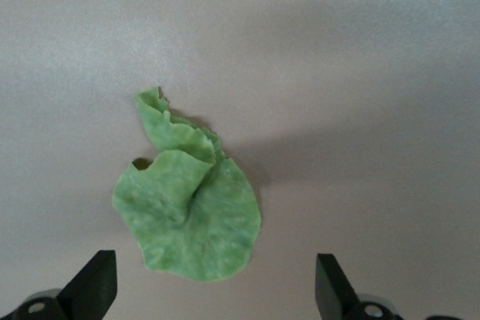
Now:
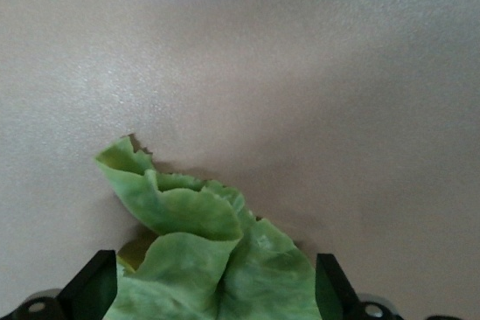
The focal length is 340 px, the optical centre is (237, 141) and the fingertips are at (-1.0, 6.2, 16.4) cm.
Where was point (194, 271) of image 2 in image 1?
[180, 178]
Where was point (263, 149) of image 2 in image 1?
[239, 114]
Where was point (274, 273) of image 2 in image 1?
[230, 196]
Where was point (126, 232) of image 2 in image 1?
[141, 150]
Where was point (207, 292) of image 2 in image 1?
[185, 195]
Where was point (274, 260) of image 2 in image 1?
[232, 187]
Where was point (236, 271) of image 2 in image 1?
[205, 189]
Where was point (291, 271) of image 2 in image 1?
[241, 197]
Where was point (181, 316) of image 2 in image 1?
[163, 213]
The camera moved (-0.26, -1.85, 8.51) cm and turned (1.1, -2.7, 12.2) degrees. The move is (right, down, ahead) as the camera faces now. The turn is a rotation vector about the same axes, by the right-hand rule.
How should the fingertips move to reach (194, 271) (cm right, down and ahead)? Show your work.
Match in image 1: (180, 178)
Lens distortion: small
Corrected for the turn = (180, 178) rotated by (-1.1, 2.7, -12.2) degrees = (206, 194)
Parallax in y = 194 - 271 = -77 px
Pixels from centre = 194 - 141 = 53 px
Depth = (focal length × move down - pixels from centre × move ahead) / parallax = (340 × (-1.85) - 53 × 8.51) / (-77) = (-629 - 451.03) / (-77) = -1080.03 / (-77) = 14.0 cm
Right of the camera = (x - centre x) × depth / focal length = (194 - 237) × 14.0 / 340 = -1.8 cm
Down from the camera = (y - centre y) × depth / focal length = (271 - 141) × 14.0 / 340 = 5.4 cm
Offset = (right, down, depth) - fingertips = (-1.8, 5.4, 14.0) - (-1.0, 6.2, 16.4) = (-0.8, -0.8, -2.4) cm
Between the fingers? maybe
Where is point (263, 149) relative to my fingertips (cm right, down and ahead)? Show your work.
Match in image 1: (239, 114)
Lens distortion: small
Corrected for the turn = (239, 114) rotated by (-1.1, 2.7, -12.2) degrees = (250, 119)
Parallax in y = 119 - 149 = -30 px
Pixels from centre = 119 - 141 = -22 px
Depth = (focal length × move down - pixels from centre × move ahead) / parallax = (340 × (-1.85) - (-22) × 8.51) / (-30) = (-629 - (-187.22)) / (-30) = -441.78 / (-30) = 14.7 cm
Right of the camera = (x - centre x) × depth / focal length = (263 - 237) × 14.7 / 340 = 1.1 cm
Down from the camera = (y - centre y) × depth / focal length = (149 - 141) × 14.7 / 340 = 0.3 cm
Offset = (right, down, depth) - fingertips = (1.1, 0.3, 14.7) - (-1.0, 6.2, 16.4) = (2.1, -5.9, -1.7) cm
Between the fingers? no
